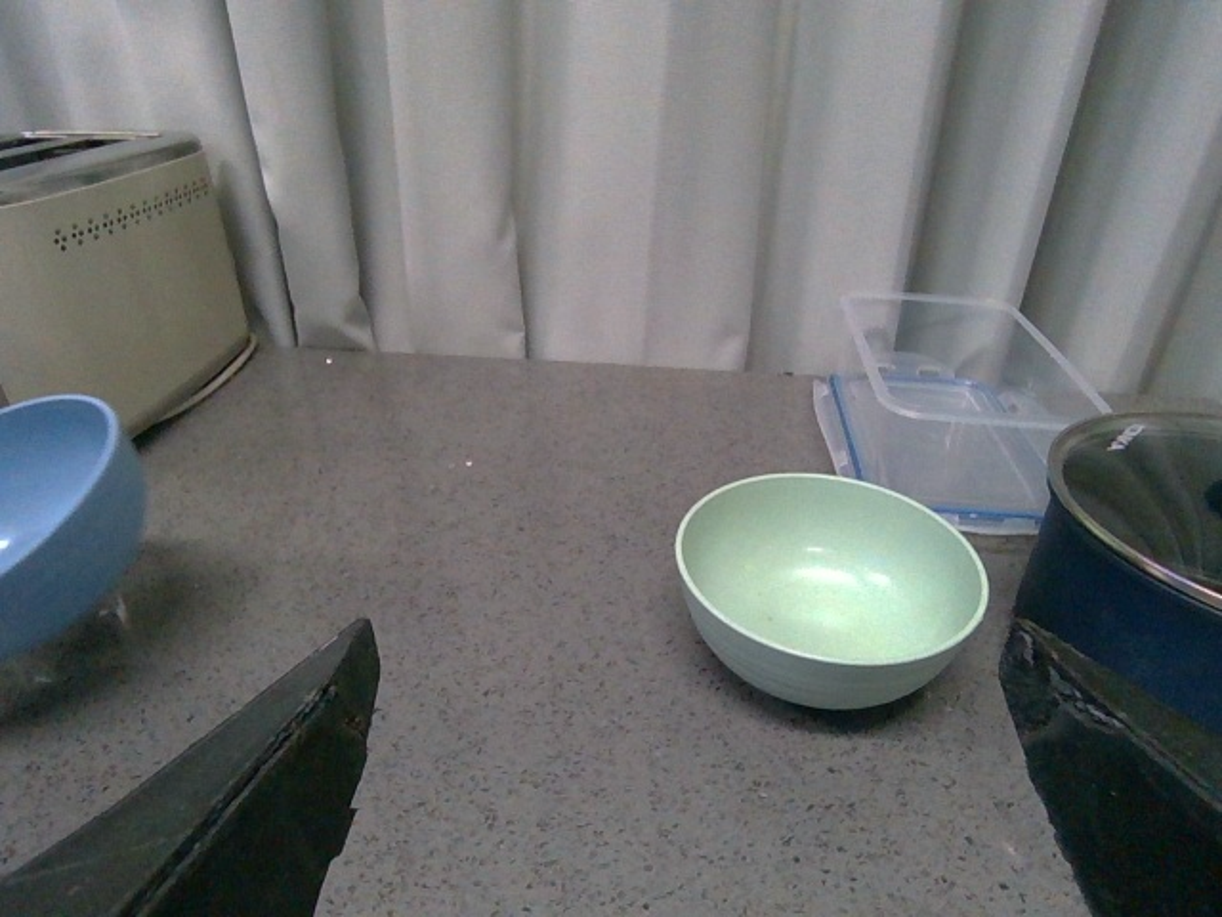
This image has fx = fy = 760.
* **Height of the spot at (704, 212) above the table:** 13.5 centimeters
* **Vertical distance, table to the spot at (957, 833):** 0.0 centimeters
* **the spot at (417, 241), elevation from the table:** 10.9 centimeters
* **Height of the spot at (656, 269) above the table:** 9.0 centimeters
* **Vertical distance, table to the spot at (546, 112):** 20.6 centimeters
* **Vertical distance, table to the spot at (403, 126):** 19.8 centimeters
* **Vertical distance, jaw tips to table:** 19.6 centimeters
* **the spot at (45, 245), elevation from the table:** 15.2 centimeters
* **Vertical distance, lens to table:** 26.7 centimeters
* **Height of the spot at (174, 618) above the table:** 0.0 centimeters
